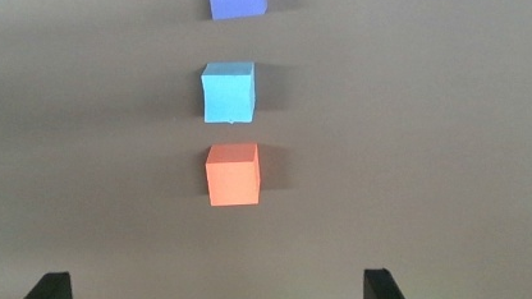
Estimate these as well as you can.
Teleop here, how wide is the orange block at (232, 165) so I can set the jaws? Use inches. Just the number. 2.6
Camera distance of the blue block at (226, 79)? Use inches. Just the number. 23.2
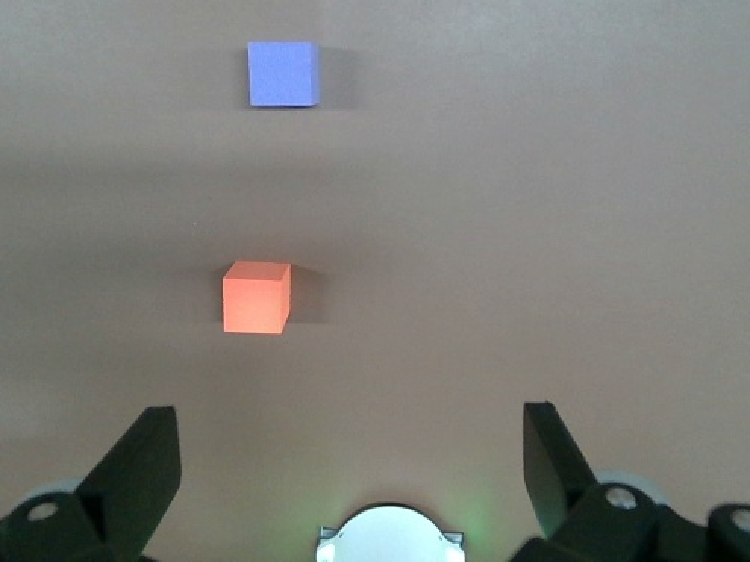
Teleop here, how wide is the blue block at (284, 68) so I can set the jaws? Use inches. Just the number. 2.6
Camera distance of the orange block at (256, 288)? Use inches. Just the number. 24.0
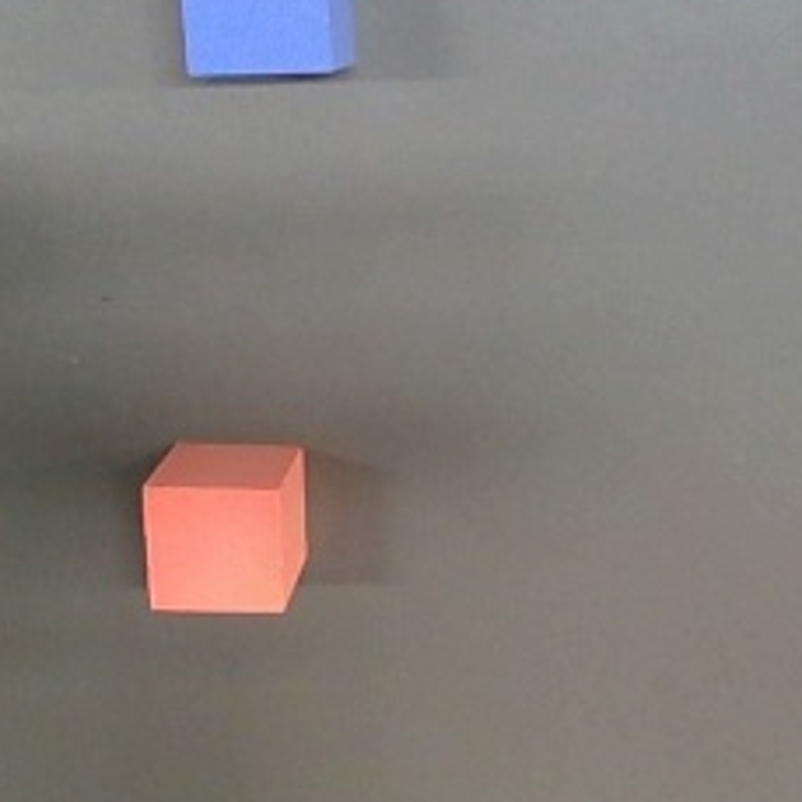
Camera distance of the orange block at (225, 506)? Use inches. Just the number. 23.6
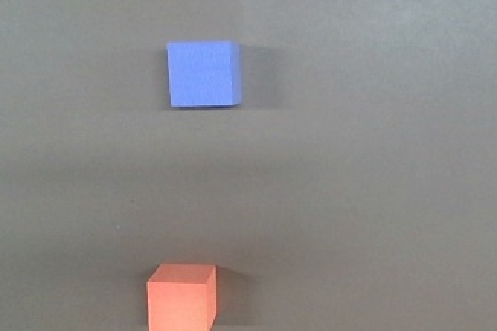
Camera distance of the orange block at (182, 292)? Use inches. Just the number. 23.9
